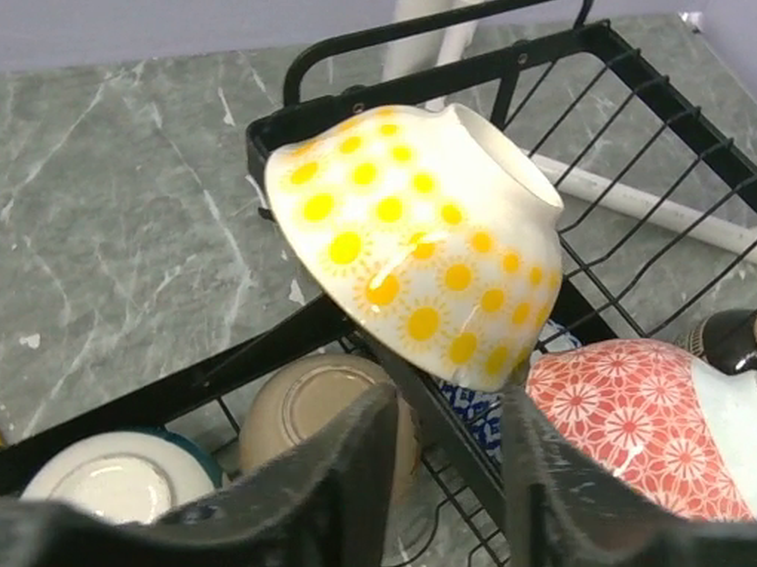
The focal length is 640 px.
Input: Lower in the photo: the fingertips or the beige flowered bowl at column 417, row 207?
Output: the fingertips
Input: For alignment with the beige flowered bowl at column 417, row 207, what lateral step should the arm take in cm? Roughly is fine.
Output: left: 1 cm
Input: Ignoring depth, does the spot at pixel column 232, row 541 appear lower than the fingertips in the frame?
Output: yes
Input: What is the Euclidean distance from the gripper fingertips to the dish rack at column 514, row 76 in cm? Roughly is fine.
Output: about 23 cm
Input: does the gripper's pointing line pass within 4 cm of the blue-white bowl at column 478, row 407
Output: no
